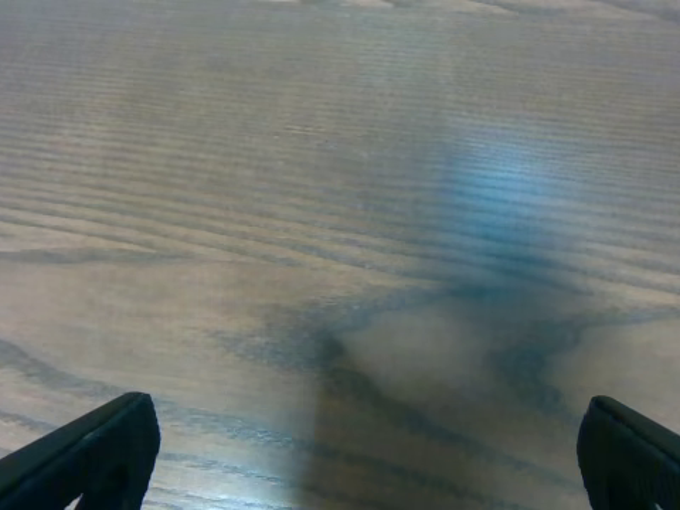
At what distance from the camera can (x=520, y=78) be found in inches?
9.86

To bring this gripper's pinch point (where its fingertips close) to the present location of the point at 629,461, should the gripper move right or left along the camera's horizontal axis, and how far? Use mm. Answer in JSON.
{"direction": "right", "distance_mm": 45}

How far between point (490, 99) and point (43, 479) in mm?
248

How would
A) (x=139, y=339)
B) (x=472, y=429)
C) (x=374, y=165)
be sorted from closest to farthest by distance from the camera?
(x=472, y=429) → (x=139, y=339) → (x=374, y=165)

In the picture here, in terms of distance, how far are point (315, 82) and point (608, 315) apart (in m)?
0.193

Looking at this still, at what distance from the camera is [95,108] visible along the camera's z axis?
10.59 inches

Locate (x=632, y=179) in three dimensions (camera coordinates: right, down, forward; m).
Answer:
(0.144, -0.037, 0.219)

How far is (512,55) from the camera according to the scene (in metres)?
0.258

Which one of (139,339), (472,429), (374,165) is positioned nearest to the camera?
(472,429)

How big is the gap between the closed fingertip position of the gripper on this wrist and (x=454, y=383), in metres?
0.104

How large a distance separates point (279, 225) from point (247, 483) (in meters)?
0.113

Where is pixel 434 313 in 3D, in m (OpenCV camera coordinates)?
(0.042, 0.026, 0.201)

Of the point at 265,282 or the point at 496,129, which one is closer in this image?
the point at 265,282

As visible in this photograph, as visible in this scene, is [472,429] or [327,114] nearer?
[472,429]

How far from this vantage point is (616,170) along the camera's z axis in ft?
0.726

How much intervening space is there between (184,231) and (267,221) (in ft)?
0.134

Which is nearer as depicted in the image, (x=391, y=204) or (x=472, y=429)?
(x=472, y=429)

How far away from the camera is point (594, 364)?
18.5 cm

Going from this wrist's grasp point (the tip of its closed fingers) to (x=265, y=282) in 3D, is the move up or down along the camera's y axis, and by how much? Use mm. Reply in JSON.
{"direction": "up", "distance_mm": 21}

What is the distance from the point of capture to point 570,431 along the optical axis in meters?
0.176

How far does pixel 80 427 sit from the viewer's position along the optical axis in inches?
3.06

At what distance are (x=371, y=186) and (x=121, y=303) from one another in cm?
13.1

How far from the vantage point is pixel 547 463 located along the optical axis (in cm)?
17.2

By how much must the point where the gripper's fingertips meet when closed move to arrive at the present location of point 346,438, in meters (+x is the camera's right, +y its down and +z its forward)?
(-0.001, 0.039, 0.088)

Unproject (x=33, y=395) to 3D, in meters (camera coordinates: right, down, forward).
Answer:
(-0.132, 0.061, 0.202)

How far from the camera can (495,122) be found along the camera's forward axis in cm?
24.0

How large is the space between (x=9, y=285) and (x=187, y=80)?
0.143 meters
